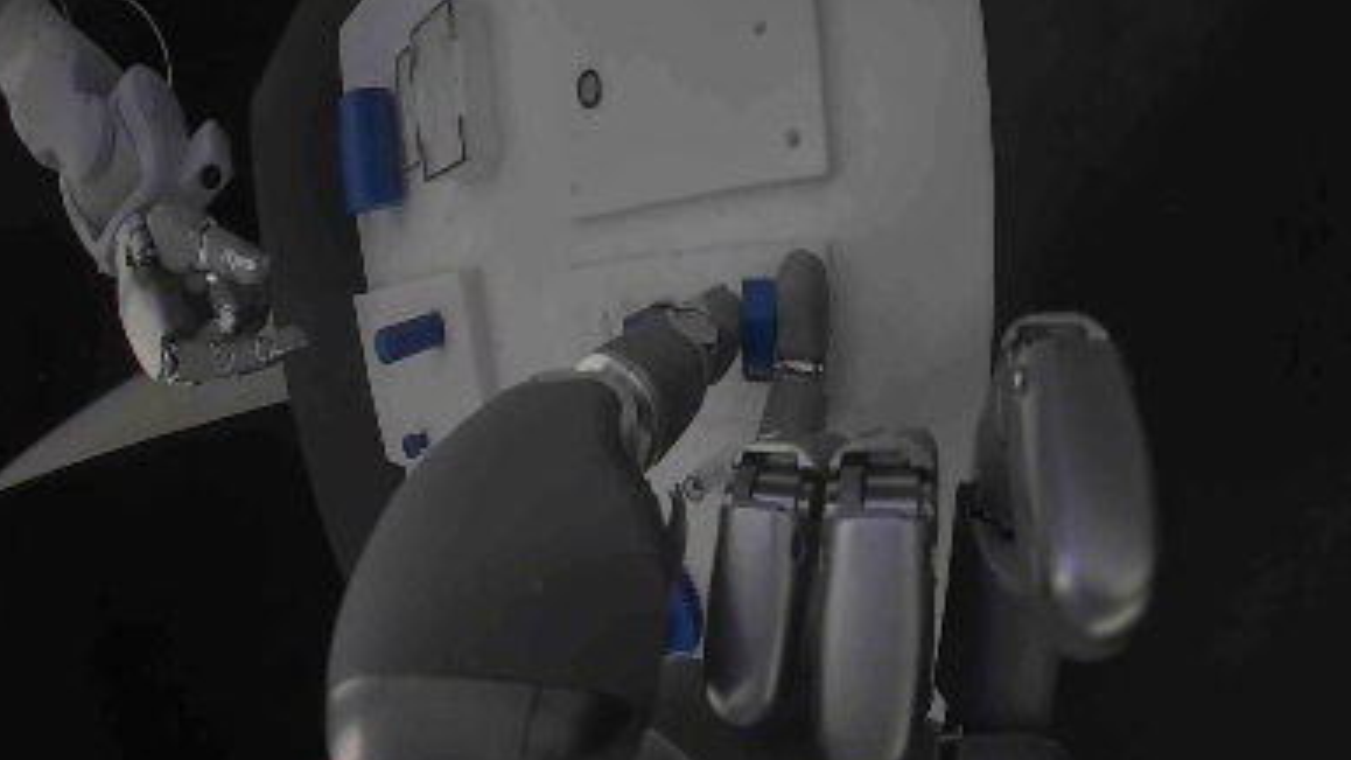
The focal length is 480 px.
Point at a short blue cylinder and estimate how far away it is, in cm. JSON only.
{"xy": [369, 159], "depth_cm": 23.2}
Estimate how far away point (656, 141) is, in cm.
16.0
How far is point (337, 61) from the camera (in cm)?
28.4
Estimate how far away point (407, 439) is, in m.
0.276
